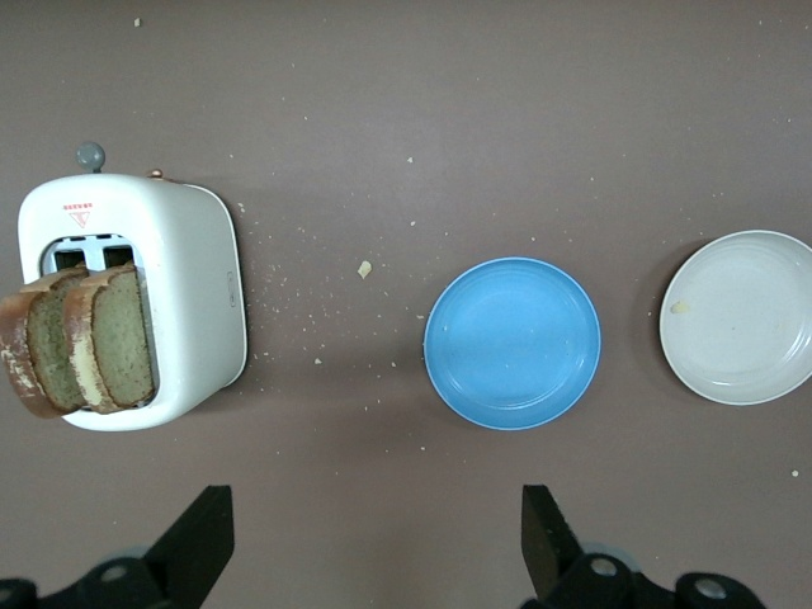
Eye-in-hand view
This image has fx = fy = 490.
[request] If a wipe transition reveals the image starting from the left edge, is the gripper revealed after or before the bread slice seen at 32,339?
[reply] after
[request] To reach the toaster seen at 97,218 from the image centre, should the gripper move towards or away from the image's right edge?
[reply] away from
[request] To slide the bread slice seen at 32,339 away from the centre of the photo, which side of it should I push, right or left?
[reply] right
